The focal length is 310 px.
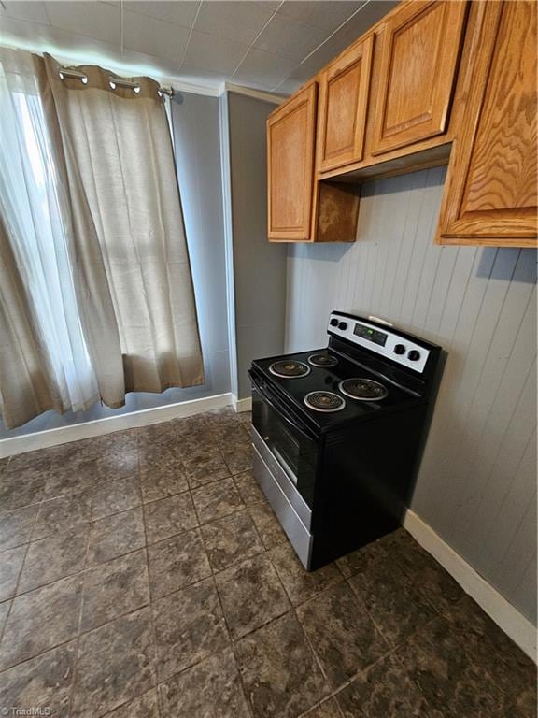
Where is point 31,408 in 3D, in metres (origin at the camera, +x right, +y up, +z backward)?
(-1.59, -0.33, -2.06)

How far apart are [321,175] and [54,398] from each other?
7.06 feet

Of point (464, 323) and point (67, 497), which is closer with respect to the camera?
point (464, 323)

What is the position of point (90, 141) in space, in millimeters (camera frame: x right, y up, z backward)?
(-1015, 1233, -1746)

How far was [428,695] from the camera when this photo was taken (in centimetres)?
107

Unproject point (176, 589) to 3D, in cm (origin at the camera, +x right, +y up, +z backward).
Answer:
(-42, -104, -139)

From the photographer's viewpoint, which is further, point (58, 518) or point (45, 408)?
point (45, 408)

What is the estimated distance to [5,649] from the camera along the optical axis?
1.19 m

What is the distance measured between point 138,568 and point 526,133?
2.11m

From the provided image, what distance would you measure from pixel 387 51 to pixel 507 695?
223 cm

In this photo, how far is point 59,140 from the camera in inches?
65.7

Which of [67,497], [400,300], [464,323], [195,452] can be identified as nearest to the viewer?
[464,323]

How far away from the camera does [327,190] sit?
1.56 meters

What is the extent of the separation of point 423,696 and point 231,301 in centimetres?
230

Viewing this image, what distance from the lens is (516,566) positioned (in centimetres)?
119

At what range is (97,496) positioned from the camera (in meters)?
1.87

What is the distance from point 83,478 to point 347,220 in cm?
227

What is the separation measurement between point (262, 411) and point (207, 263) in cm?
130

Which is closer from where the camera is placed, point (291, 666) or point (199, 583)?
point (291, 666)

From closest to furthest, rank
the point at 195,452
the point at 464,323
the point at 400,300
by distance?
the point at 464,323 → the point at 400,300 → the point at 195,452

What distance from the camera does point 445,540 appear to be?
1484mm

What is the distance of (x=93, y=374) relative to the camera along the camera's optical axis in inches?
86.6

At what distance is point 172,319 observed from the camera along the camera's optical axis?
2.26m
